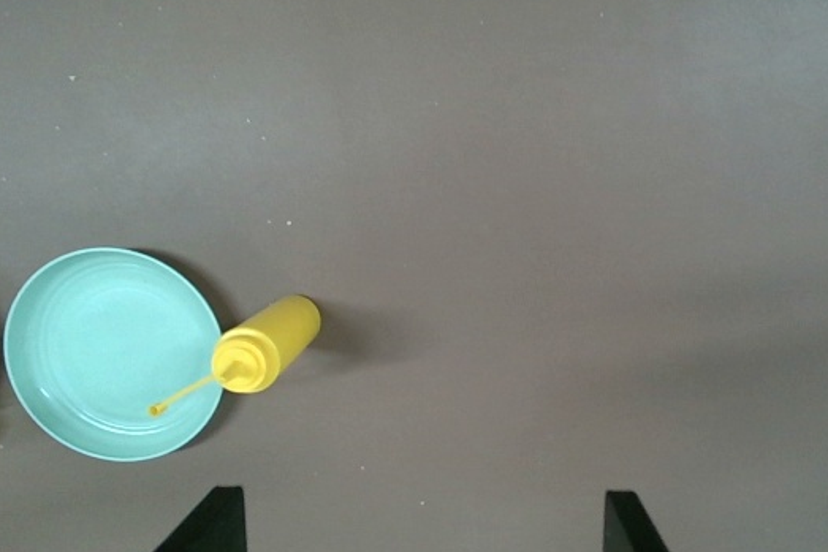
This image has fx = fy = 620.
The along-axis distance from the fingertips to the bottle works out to 0.26m.
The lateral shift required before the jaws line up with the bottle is 0.13m to the left.
